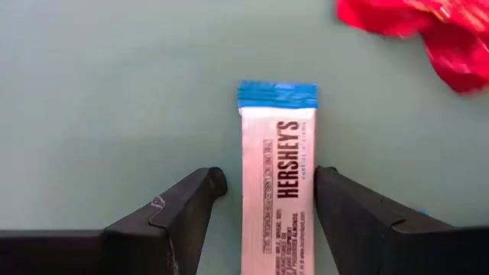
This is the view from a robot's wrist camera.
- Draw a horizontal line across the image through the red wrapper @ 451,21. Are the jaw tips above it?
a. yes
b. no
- b. no
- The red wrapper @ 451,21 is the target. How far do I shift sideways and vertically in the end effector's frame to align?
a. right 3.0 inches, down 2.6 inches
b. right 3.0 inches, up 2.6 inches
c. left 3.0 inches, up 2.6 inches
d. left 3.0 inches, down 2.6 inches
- b. right 3.0 inches, up 2.6 inches
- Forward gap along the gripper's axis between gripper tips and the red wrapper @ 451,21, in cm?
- 1.6 centimeters
